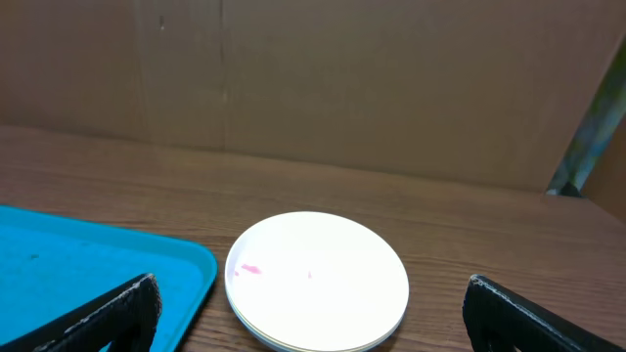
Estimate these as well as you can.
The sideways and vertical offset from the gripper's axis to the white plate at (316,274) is 1 cm to the right and 17 cm down.
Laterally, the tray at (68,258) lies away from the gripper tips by 26 cm to the left.
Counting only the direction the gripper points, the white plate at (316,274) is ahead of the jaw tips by 19 cm.
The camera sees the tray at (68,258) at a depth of 33 cm.
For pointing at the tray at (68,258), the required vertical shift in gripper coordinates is down.
